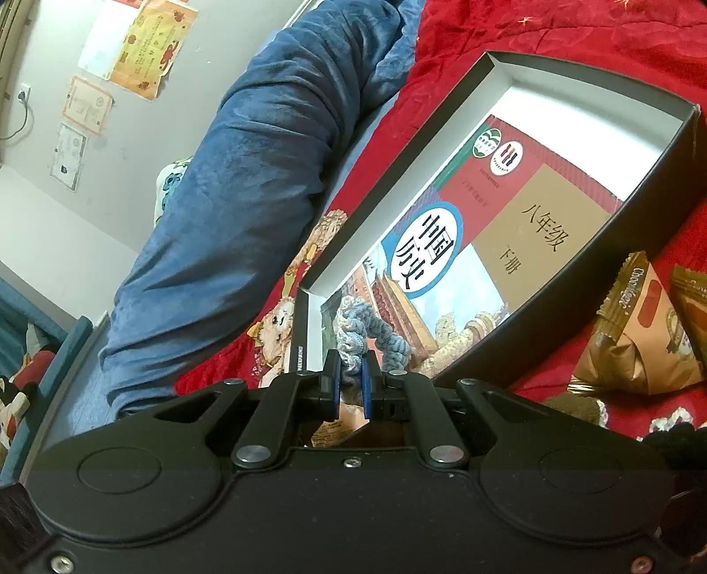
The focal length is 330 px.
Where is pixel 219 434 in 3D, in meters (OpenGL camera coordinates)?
(-0.030, -0.036, -0.065)

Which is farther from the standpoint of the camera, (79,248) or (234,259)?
(79,248)

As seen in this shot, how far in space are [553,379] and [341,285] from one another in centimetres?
25.3

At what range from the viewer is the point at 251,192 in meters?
0.556

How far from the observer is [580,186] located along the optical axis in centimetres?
14.1

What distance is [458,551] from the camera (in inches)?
1.26

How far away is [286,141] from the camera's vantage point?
0.564m

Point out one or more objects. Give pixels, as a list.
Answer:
- soft blue scrunchie (369,329)

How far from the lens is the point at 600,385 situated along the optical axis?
9.0cm

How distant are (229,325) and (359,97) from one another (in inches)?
21.34

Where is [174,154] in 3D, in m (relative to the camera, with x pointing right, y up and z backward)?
(-0.679, 0.474, -1.063)

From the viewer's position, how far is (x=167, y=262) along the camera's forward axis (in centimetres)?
57.8

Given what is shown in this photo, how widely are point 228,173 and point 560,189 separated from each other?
530 mm

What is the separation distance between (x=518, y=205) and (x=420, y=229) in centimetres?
9.7

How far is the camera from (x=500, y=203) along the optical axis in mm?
196

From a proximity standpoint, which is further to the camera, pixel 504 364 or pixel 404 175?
pixel 404 175

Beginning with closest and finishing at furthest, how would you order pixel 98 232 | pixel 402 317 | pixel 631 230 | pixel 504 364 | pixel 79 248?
1. pixel 631 230
2. pixel 504 364
3. pixel 402 317
4. pixel 79 248
5. pixel 98 232

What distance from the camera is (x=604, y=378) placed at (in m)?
0.082
